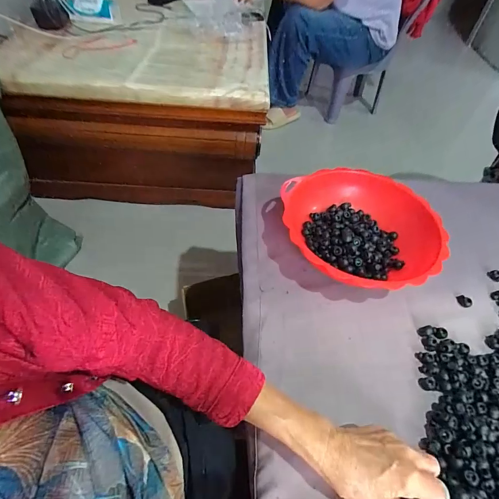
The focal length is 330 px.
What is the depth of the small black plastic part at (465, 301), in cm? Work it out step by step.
Endpoints: (455, 297), (472, 305)
Real span ≈ 2.8 cm
Span in the image = sqrt((472 - 455)^2 + (305 - 297)^2) = 19 px
Distance from the camera = focal length * real span / span in the image = 330 * 2.8 / 19 = 48.6 cm
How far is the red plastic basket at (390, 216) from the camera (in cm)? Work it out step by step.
Endpoints: (285, 226), (444, 227)
Real span ≈ 25.2 cm
Span in the image = sqrt((444 - 285)^2 + (227 - 226)^2) = 159 px
Distance from the camera = focal length * real span / span in the image = 330 * 25.2 / 159 = 52.3 cm
